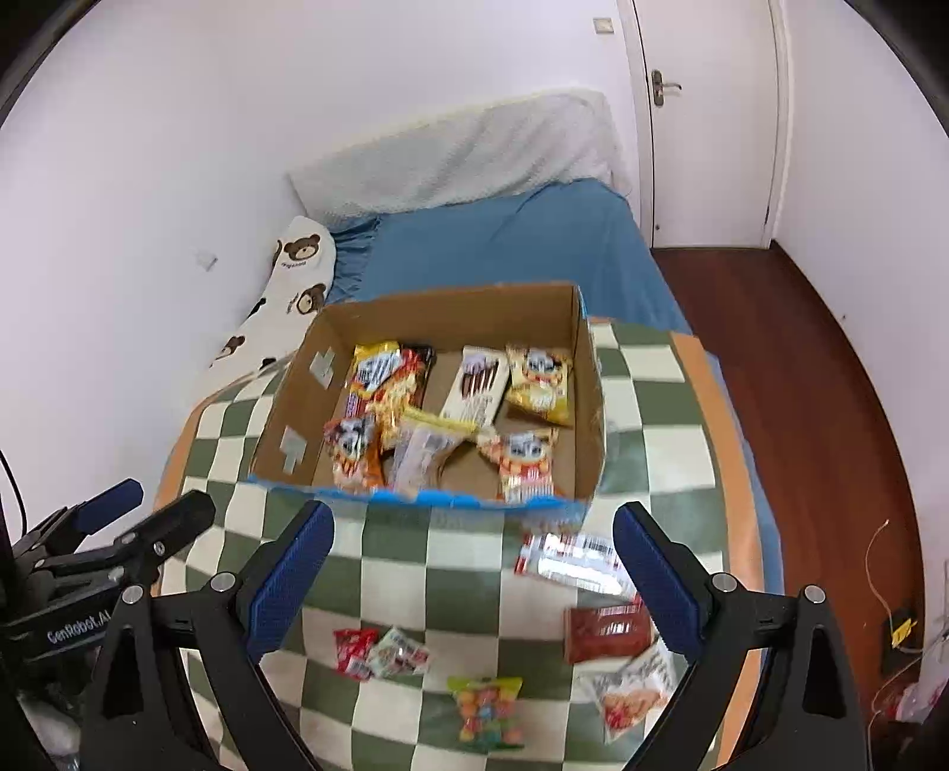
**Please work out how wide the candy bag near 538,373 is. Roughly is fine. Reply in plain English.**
My estimate is 7 centimetres.

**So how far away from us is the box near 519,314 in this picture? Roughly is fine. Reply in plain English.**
Maybe 45 centimetres.

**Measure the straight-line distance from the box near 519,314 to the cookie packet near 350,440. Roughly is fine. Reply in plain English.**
The distance is about 26 centimetres.

